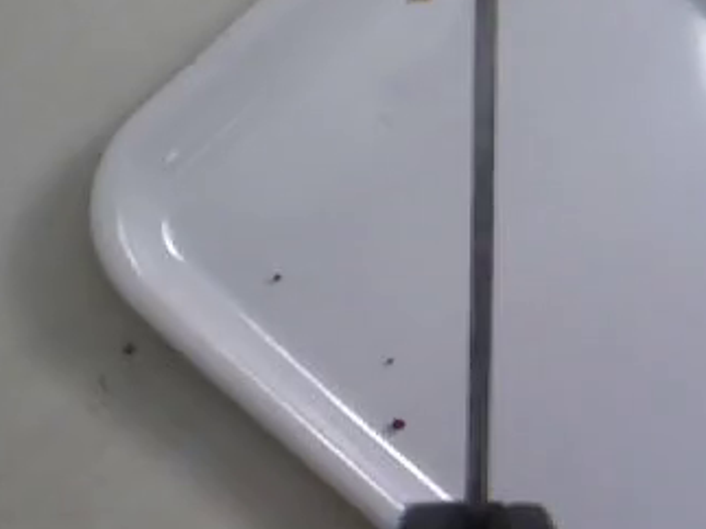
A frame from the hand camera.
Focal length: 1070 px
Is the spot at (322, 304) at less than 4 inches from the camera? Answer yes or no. no
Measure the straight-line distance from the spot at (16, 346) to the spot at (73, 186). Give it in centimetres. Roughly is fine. Straight line: 4 centimetres.
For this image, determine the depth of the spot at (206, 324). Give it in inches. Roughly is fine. I'd estimate 10 inches.
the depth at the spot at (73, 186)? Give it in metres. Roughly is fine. 0.26 metres or so.
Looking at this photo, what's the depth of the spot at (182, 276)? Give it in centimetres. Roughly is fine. Depth: 25 centimetres.
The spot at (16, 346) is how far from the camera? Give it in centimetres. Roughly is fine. It's about 25 centimetres away.
